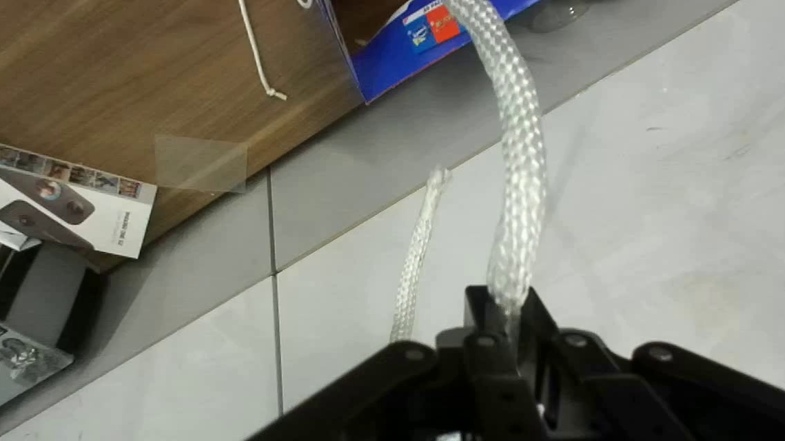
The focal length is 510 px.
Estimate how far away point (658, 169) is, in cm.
48.9
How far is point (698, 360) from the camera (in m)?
0.118
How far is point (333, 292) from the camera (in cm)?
61.2
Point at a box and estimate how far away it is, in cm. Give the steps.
Location: (39, 197)
Endpoints: (43, 239), (64, 161)
Span in the image = √((64 − 43)² + (239 − 161)²) = 81 px
Physical span ≈ 12.4 cm
Distance = focal length × physical span ÷ span in the image = 510 × 12.4 ÷ 81 = 78.1 cm
